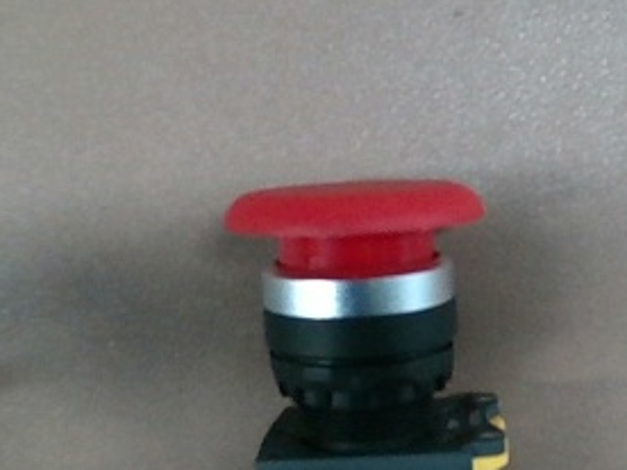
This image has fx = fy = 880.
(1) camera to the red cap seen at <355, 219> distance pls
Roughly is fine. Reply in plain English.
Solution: The red cap seen at <355, 219> sits 13 cm from the camera.
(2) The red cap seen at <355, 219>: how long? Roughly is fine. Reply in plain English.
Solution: At its longest, the red cap seen at <355, 219> measures roughly 3 cm.
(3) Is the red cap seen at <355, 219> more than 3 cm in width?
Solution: No
